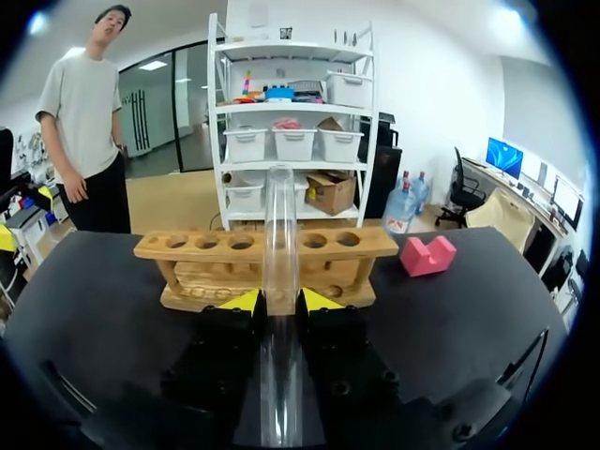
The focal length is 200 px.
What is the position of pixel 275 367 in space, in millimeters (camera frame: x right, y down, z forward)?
(-6, 72, 76)

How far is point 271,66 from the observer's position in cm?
134.2

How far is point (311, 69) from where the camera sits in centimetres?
137.7

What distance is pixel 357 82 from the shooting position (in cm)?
101.6

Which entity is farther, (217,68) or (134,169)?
(134,169)

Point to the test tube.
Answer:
[278, 216]

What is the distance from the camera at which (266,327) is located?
0.091 m

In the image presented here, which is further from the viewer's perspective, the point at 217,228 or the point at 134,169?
the point at 134,169

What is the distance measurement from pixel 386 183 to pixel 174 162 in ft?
10.793

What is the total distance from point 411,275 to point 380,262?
5.1 centimetres

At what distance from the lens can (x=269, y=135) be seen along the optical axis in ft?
4.903

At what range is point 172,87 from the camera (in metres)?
2.318

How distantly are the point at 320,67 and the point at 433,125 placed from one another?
1349 millimetres

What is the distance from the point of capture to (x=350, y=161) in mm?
1349

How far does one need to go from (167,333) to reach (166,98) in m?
3.649

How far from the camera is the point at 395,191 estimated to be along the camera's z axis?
1486 mm

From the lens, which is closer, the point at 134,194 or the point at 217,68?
the point at 217,68

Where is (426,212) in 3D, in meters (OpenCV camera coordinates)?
(1.638, -0.071, 1.922)
